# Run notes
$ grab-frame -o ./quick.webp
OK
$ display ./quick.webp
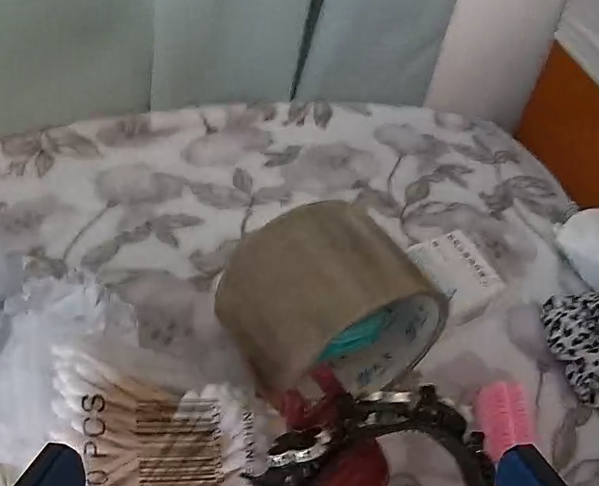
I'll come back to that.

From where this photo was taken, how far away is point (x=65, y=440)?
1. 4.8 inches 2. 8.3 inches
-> 1
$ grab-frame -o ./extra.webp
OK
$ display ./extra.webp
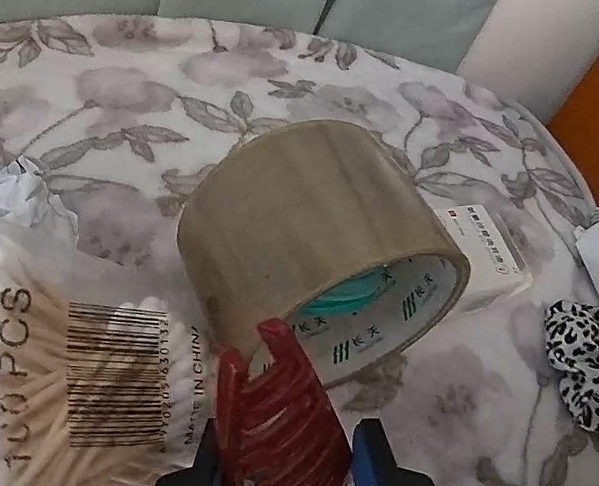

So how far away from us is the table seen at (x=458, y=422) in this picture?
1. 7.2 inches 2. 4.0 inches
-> 1
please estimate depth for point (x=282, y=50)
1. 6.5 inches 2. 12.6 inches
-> 2
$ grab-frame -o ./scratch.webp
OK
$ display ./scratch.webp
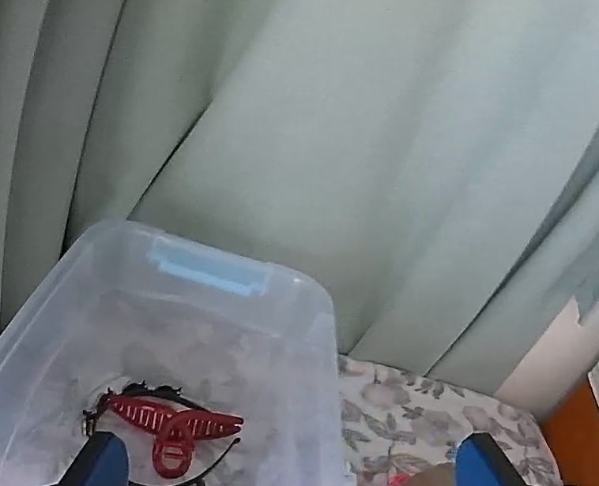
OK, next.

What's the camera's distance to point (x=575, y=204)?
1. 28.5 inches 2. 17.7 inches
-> 2
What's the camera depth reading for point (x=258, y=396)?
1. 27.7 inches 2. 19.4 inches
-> 2
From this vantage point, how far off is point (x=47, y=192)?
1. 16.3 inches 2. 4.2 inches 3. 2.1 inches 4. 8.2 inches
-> 1
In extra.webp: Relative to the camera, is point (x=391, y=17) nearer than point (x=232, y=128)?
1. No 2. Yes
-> 1
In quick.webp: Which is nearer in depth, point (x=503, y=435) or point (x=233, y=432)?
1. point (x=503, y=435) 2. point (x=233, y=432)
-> 2
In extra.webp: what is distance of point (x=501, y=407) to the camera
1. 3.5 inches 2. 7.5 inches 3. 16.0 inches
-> 2
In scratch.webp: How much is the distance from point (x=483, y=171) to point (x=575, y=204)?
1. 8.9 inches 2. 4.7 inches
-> 2
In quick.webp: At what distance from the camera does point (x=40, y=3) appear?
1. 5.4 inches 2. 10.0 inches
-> 2
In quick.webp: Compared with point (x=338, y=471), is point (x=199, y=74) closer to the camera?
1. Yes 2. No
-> 2
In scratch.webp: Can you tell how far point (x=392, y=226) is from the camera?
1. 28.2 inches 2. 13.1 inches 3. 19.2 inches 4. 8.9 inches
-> 3
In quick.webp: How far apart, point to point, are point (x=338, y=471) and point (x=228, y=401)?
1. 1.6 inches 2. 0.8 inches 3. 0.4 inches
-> 1
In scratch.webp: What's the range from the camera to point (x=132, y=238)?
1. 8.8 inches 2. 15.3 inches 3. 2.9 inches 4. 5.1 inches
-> 2
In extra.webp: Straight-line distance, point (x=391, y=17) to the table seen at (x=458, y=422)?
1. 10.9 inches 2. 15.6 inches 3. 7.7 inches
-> 1
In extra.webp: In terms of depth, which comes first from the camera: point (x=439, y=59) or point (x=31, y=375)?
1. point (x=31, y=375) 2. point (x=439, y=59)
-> 1
